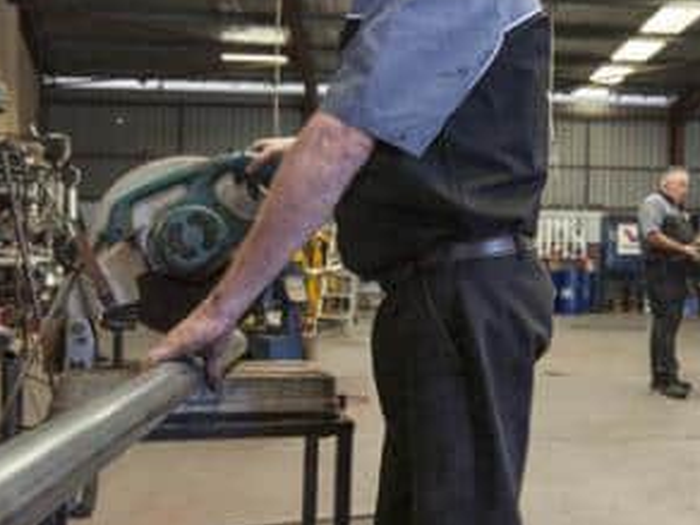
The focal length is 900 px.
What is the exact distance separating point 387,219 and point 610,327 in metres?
12.2

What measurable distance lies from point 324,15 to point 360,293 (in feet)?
16.1

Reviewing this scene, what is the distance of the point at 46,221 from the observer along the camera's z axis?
6.06 m

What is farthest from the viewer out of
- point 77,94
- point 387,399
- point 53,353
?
point 77,94

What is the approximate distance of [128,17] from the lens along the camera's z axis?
13.5 meters

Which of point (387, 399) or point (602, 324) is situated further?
point (602, 324)

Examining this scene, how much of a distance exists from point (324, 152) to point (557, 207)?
17.2m

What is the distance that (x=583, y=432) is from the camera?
15.8 ft

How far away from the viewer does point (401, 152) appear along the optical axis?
3.91 feet

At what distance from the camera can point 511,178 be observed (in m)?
1.26

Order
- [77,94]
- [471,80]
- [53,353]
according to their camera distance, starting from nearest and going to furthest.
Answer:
[471,80], [53,353], [77,94]

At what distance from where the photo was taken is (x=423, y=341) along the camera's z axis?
1260 millimetres

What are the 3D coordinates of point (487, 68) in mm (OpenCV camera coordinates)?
(190, -260, 1204)

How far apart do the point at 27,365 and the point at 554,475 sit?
2635 mm

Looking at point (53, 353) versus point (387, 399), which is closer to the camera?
point (387, 399)

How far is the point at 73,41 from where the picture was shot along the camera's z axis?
14.9m

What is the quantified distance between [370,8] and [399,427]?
0.62 meters

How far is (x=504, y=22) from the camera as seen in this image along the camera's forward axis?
1204mm

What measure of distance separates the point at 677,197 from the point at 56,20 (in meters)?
10.2

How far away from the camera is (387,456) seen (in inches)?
59.4

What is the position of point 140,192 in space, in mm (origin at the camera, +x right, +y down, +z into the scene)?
(-329, -110, 1490)

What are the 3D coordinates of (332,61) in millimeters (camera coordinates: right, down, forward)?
(-241, -3495, 15872)
